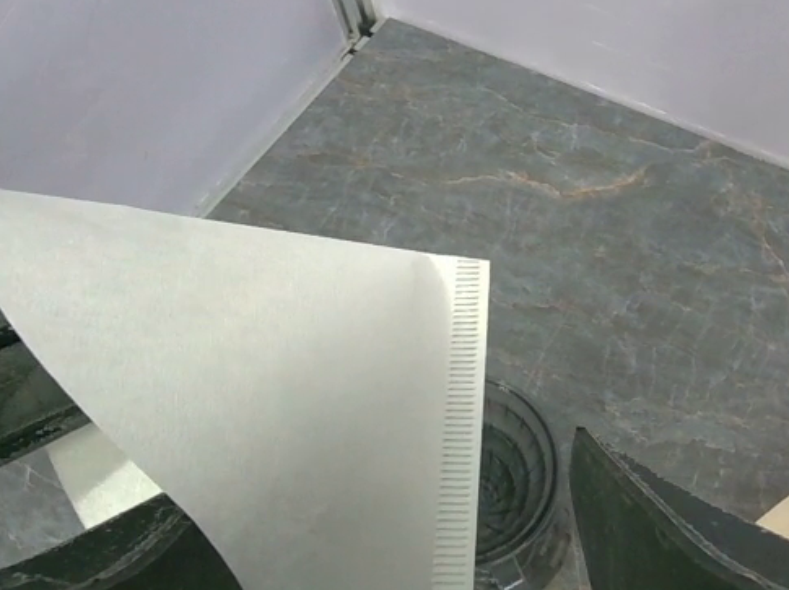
Q1. For the next grasp on the paper at pixel (265, 355), shift left or shift right?
A1. Left.

